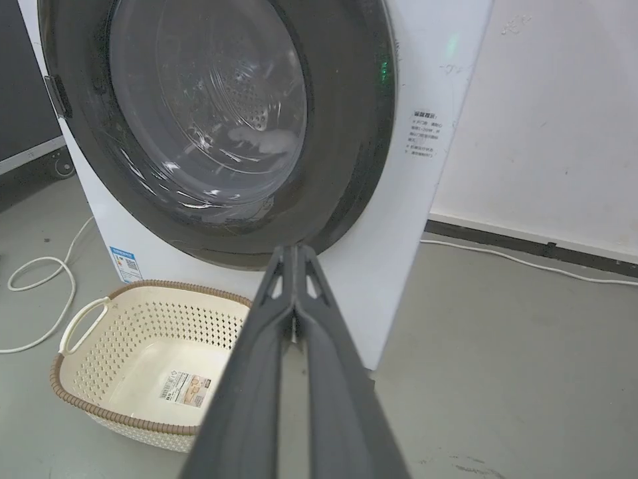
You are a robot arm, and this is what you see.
Of the pair the door at 347,132 and point 483,416, the one farther out is point 483,416.
